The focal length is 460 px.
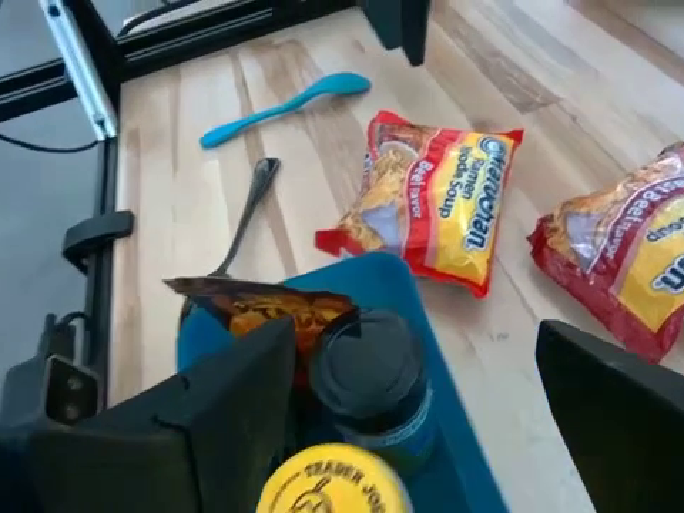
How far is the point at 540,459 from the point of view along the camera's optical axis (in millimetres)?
231

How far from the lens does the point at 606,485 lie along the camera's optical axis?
3.01 inches

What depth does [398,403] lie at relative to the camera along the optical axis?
0.162 metres

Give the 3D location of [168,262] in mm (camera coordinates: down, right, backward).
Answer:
(5, -135, -374)

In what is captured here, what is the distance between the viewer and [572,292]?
26.5 centimetres

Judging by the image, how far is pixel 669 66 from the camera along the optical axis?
38.8 centimetres

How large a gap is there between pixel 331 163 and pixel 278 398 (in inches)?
12.90

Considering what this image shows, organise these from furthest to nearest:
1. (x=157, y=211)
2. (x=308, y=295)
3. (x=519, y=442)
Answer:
(x=157, y=211) → (x=519, y=442) → (x=308, y=295)

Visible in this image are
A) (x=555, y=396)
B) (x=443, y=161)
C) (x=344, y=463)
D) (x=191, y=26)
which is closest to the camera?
(x=555, y=396)

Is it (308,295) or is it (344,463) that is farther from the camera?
(308,295)

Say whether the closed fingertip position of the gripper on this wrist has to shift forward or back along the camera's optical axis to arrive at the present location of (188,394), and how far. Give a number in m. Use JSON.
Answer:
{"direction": "back", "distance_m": 0.039}

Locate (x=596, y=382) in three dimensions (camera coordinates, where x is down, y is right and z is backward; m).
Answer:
(0.022, 0.045, -0.078)

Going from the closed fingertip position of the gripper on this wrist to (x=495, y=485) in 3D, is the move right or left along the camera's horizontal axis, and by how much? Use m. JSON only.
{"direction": "right", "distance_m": 0.040}

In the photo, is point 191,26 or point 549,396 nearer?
point 549,396

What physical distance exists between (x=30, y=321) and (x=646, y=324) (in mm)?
1759

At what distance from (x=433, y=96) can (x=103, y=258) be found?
12.74 inches

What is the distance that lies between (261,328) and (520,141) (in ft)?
0.996

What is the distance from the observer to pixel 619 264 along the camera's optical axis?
240mm

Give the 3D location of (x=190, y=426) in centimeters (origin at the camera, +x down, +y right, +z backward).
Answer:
(2.2, -1.9, -6.1)

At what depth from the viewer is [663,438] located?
0.063 metres

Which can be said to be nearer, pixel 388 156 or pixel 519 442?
pixel 519 442

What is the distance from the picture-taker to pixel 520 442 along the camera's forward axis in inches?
9.35

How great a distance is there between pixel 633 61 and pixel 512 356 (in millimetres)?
320

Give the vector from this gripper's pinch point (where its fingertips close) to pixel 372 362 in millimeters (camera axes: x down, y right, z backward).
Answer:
(20, -7, -61)

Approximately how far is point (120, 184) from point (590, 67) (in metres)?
0.452

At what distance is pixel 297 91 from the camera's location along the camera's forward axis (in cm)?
48.4

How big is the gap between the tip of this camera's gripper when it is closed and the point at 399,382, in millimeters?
62
